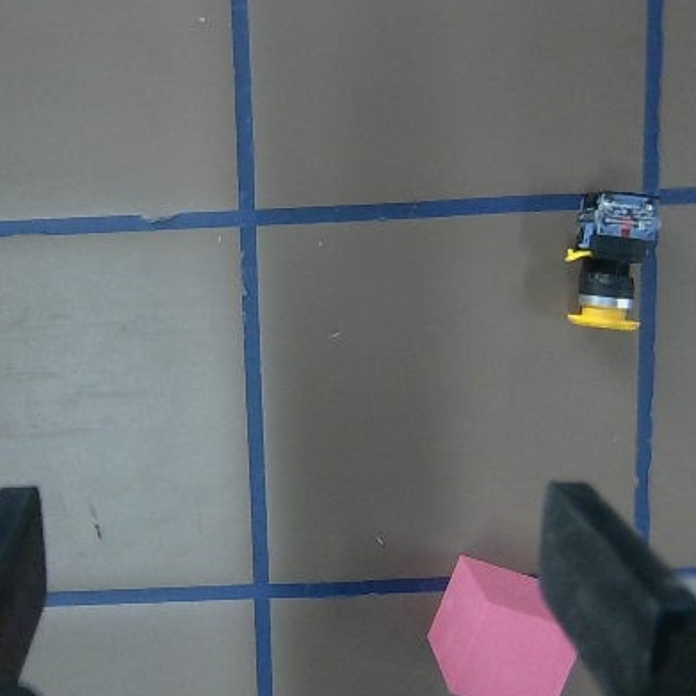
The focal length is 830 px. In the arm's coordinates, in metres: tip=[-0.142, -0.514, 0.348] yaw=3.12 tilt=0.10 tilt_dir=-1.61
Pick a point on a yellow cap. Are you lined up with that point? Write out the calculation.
Yellow cap: at (595, 315)
Going straight down, the gripper lands at: (262, 302)
Error right in the image ≈ 0.188 m
Error up in the image ≈ -0.006 m
Image right, in the arm's axes = (cos(yaw), sin(yaw)) = (cos(3.12), sin(3.12)) = (-1.000, 0.022)
Image up, in the arm's axes = (-sin(yaw), cos(yaw)) = (-0.022, -1.000)
Move = error right × image right + error up × image up = 0.188 × (-1.000, 0.022) + (-0.006) × (-0.022, -1.000) = (-0.188, 0.010) m
Target = tip + move = (-0.142, -0.514) + (-0.188, 0.010) = (-0.330, -0.504) m
Length of the move = √((-0.188)² + 0.010²) = 0.188 m
Lined up (within 0.02 m)? 0.188 ≥ 0.02, so no
